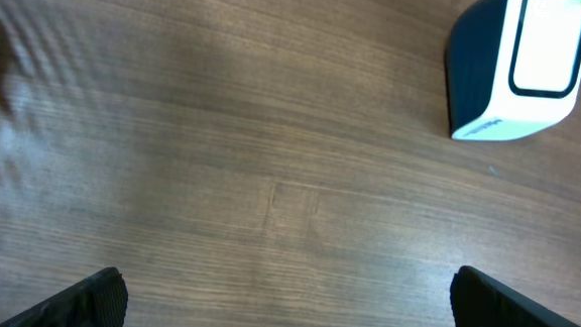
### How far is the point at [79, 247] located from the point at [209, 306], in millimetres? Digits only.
97

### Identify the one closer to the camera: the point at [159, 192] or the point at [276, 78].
point at [159, 192]

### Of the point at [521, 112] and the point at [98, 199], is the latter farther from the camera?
No.

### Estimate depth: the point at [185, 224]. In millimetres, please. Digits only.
238

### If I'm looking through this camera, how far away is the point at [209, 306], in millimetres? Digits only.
235

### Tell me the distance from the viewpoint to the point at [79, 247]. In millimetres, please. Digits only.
218

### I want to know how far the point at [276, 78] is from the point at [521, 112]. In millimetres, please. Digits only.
199

